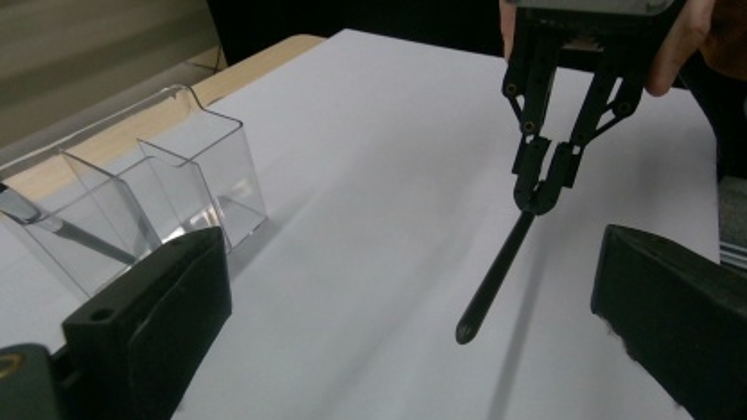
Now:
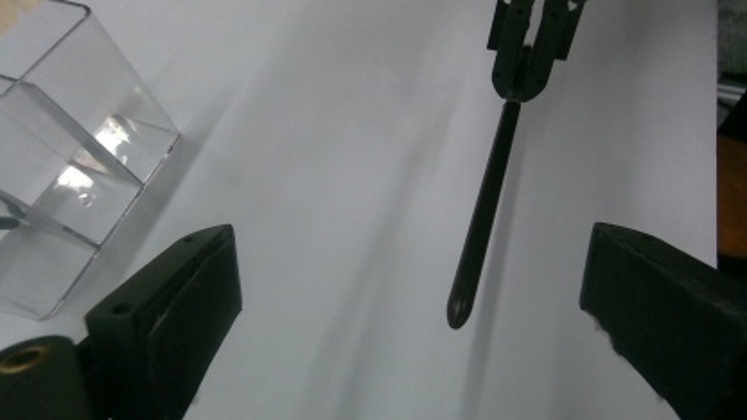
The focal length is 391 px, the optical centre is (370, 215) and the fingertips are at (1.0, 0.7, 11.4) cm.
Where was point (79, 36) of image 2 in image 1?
[230, 139]
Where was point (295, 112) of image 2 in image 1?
[357, 214]
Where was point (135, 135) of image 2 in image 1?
[231, 214]
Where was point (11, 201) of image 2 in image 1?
[141, 242]
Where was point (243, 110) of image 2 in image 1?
[318, 207]
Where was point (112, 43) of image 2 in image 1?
[245, 147]
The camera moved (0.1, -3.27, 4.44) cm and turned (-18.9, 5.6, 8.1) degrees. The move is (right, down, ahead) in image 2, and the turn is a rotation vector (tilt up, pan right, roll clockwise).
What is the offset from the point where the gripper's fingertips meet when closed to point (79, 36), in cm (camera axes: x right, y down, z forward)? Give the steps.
Same point in image 1: (230, 139)
Lens distortion: small
Corrected for the turn = (230, 139) rotated by (18.9, -5.6, -8.1) degrees = (143, 12)
Parallax in x = 143 − 79 = 64 px
Pixels from centre = 143 − 370 = -227 px
Depth = (focal length × move right − pixels from centre × move ahead) / parallax = (391 × 0.1 − (-227) × 4.44) / 64 = (39.1 − (-1007.88)) / 64 = 1046.98 / 64 = 16.4 cm
Right of the camera = (x − centre x) × depth / focal length = (79 − 370) × 16.4 / 391 = -12.2 cm
Down from the camera = (y − centre y) × depth / focal length = (36 − 215) × 16.4 / 391 = -7.5 cm
From the fingertips = (right, down, depth) − fingertips = (-12.2, -7.5, 16.4) − (1.0, 0.7, 11.4) = (-13.2, -8.2, 5.0) cm
Is that point where the fingertips would close? no
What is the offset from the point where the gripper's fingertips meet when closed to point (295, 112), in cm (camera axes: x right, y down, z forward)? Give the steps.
Same point in image 1: (357, 214)
Lens distortion: small
Corrected for the turn = (357, 214) rotated by (18.9, -5.6, -8.1) degrees = (307, 85)
Parallax in y = 85 − 112 = -27 px
Pixels from centre = 85 − 215 = -130 px
Depth = (focal length × move down − pixels from centre × move ahead) / parallax = (391 × (-3.27) − (-130) × 4.44) / (-27) = (-1278.57 − (-577.2)) / (-27) = -701.37 / (-27) = 26.0 cm
Right of the camera = (x − centre x) × depth / focal length = (295 − 370) × 26.0 / 391 = -5.0 cm
Down from the camera = (y − centre y) × depth / focal length = (112 − 215) × 26.0 / 391 = -6.8 cm
From the fingertips = (right, down, depth) − fingertips = (-5.0, -6.8, 26.0) − (1.0, 0.7, 11.4) = (-6.0, -7.5, 14.6) cm
Is that point where the fingertips would close? no
